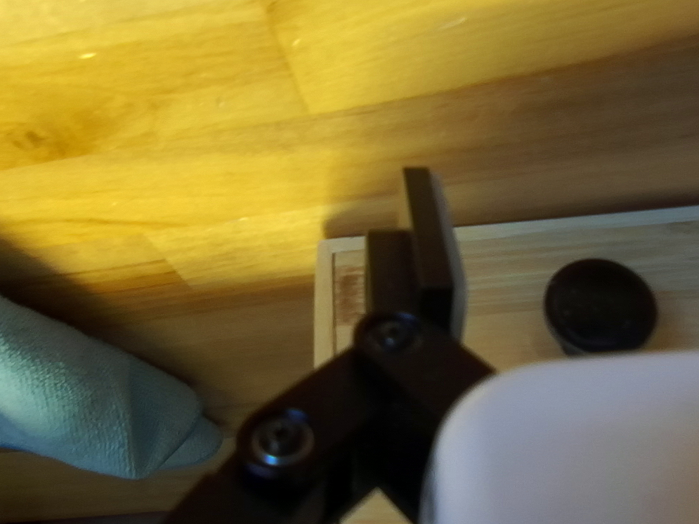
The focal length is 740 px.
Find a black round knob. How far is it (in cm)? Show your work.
Pixel: (599, 296)
Endpoints: (544, 310), (655, 300)
Apparent span = √((655 − 544)² + (310 − 300)²) = 111 px
Actual span ≈ 3.0 cm
Distance from the camera = focal length × actual span / apparent span = 740 × 3.0 / 111 = 20.0 cm
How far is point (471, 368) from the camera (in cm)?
9.6
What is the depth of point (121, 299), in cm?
30.3
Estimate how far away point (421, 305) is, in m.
0.107
